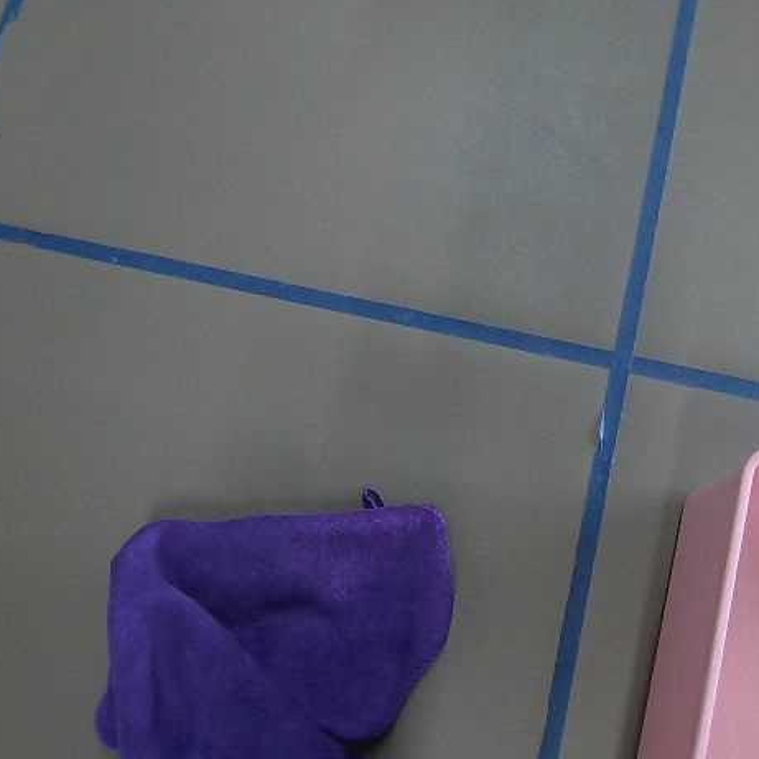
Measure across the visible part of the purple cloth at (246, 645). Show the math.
True size ≈ 15.9 cm
Opposite edges: (109, 645), (443, 645)
Size in pixels = 443 - 109 = 334 px
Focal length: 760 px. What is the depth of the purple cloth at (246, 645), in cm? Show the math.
Distance from the camera = focal length × true size / size in pixels = 760 × 15.9 / 334 = 36.2 cm
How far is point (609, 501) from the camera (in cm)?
40.0
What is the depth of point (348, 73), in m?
0.45
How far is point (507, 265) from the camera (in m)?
0.43
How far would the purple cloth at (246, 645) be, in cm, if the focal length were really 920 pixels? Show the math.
Distance from the camera = focal length × true size / size in pixels = 920 × 15.9 / 334 = 43.8 cm
